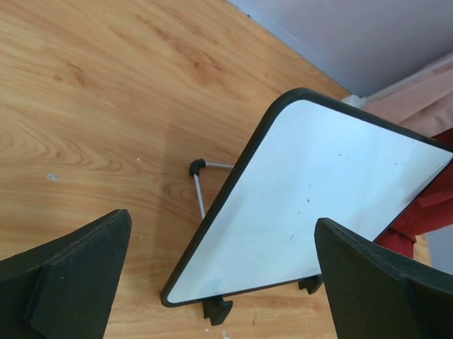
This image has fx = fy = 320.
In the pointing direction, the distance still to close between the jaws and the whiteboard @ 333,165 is 8.6cm.
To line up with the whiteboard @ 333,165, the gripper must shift right.
